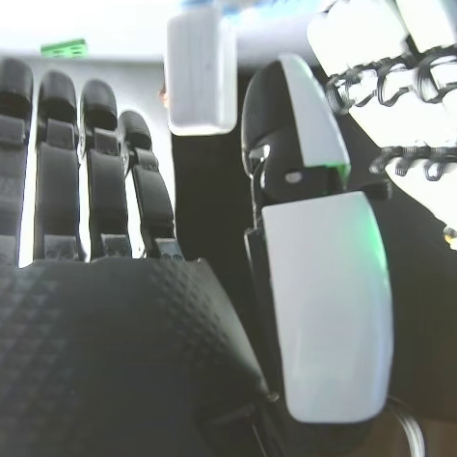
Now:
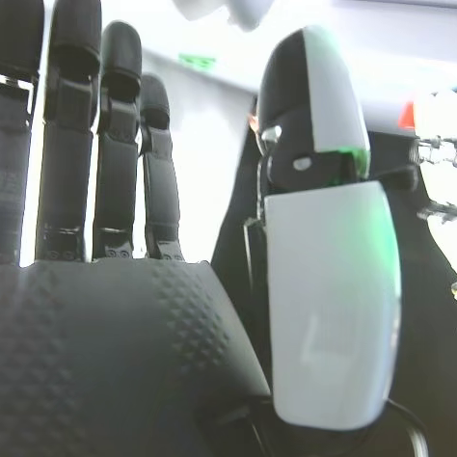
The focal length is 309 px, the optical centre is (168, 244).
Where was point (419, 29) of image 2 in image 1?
out of view
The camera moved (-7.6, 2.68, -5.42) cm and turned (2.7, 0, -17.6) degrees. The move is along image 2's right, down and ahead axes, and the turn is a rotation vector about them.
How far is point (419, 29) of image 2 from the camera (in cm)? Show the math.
Same point in image 1: out of view, so can't triangulate
Estimated depth ≈ 16.9 cm
